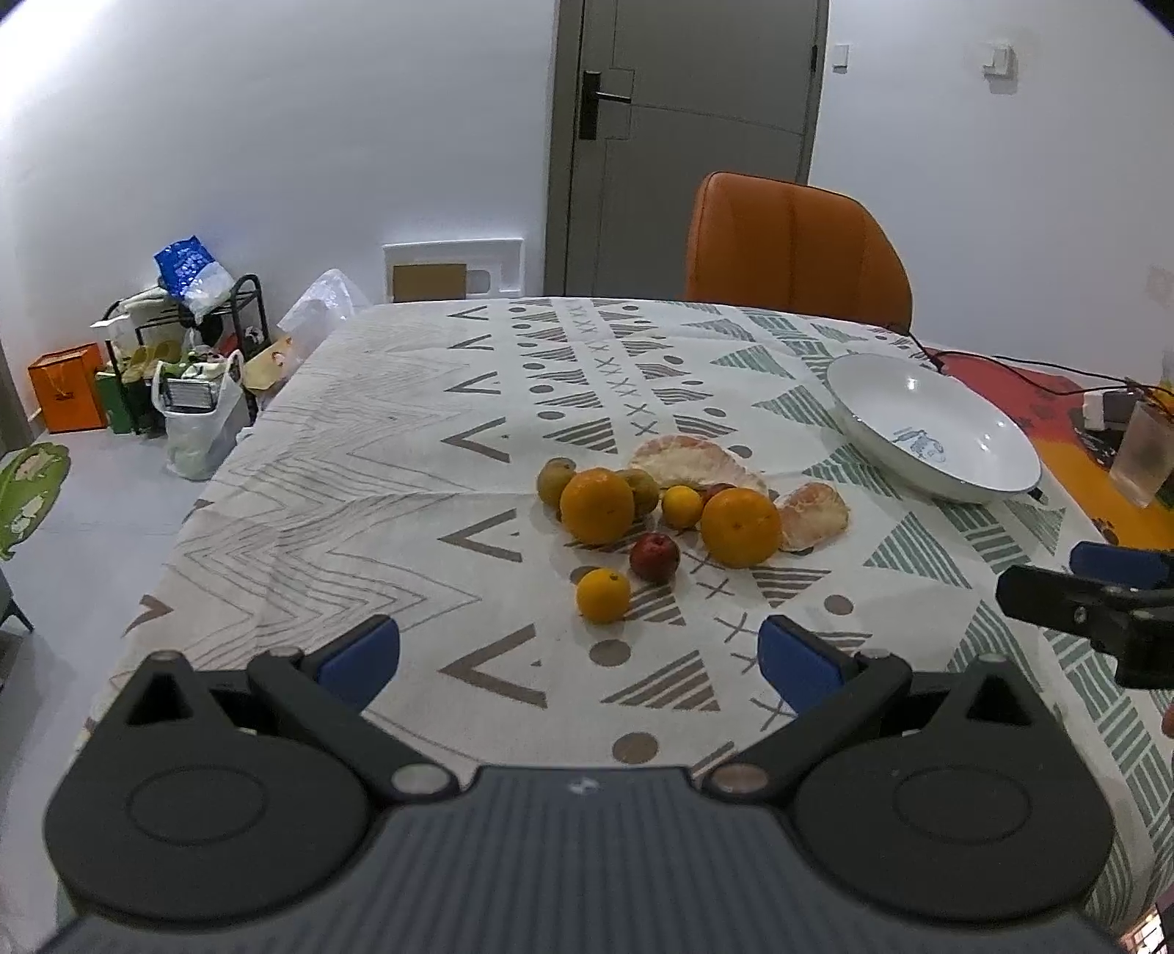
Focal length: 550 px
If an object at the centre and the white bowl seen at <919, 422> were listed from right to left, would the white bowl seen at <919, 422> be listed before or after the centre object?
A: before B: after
A
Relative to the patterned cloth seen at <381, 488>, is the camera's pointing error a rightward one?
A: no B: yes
B
